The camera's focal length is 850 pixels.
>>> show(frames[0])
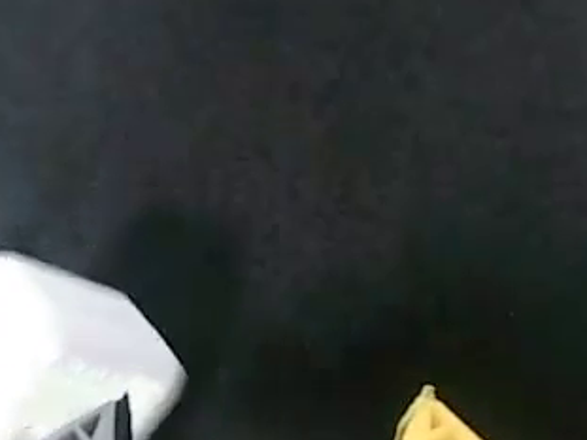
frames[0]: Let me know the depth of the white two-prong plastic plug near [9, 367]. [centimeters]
about 13.2 centimetres

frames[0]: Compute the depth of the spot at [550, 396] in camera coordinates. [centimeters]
about 13.7 centimetres

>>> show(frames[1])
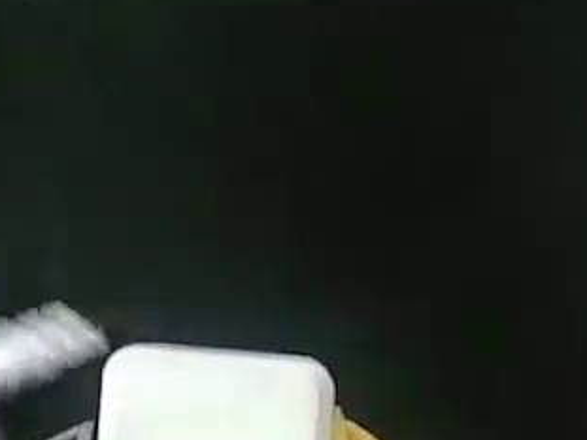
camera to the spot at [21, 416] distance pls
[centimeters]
about 24.0 centimetres

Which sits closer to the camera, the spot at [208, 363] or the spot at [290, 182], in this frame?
the spot at [208, 363]

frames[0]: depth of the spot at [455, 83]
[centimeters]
about 14.7 centimetres

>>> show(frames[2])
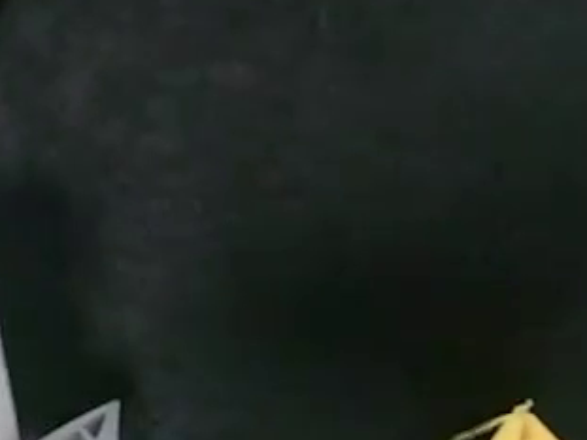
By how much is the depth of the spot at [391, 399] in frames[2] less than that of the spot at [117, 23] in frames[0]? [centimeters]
3.3 centimetres

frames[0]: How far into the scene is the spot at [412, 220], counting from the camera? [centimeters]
about 14.6 centimetres

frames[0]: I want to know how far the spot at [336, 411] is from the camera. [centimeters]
about 14.5 centimetres

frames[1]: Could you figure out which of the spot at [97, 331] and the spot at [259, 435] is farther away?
the spot at [97, 331]

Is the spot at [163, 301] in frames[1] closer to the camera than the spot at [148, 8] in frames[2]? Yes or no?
no

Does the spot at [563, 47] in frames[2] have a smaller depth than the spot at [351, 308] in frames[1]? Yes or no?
yes

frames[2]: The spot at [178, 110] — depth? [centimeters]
about 11.8 centimetres

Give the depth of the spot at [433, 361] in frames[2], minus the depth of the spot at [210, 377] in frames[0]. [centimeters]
-2.2 centimetres

